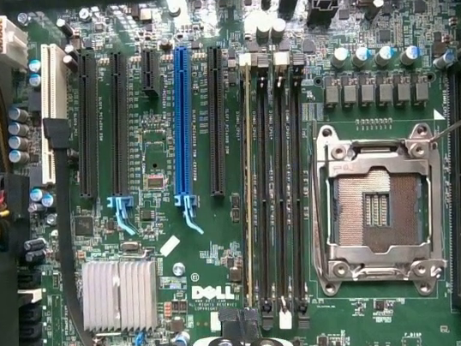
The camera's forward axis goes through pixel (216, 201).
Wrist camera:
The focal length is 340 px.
> What are the coordinates, in metres, of the CPU socket in a camera-centered frame with axes x right, y down, z forward?
(0.095, -0.004, 0.200)
> The camera defines the axes x right, y down, z forward. What's the position of the silver heatsink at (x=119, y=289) relative to it in metres?
(-0.060, 0.054, 0.207)
